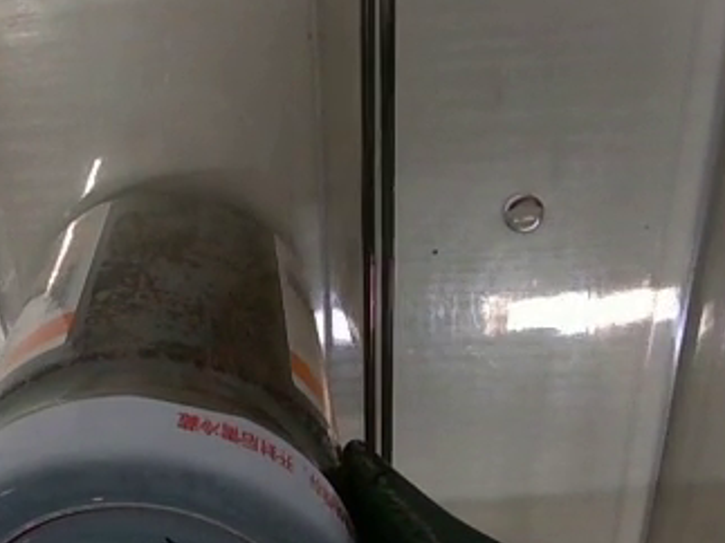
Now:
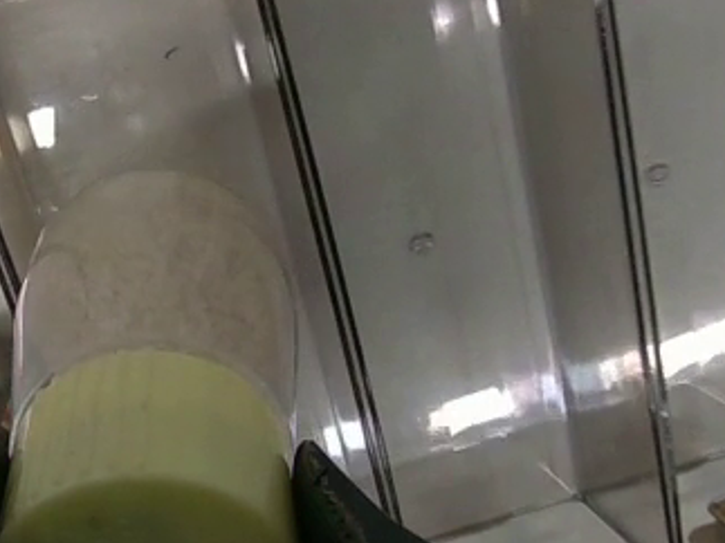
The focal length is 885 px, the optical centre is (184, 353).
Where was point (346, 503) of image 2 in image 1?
on the gripper
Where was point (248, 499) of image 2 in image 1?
moved
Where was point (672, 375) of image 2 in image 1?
out of view
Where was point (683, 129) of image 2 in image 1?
out of view
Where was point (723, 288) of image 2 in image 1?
out of view
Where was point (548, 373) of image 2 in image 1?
out of view
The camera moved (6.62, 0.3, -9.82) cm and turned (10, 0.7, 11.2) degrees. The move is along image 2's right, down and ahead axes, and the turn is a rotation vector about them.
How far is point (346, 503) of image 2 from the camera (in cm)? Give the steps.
In image 1: it moves with the camera, so can't triangulate
Depth by eye ≈ 11.3 cm
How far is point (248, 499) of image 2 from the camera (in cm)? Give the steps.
In image 1: it moved, so can't triangulate
Depth by eye ≈ 11.7 cm
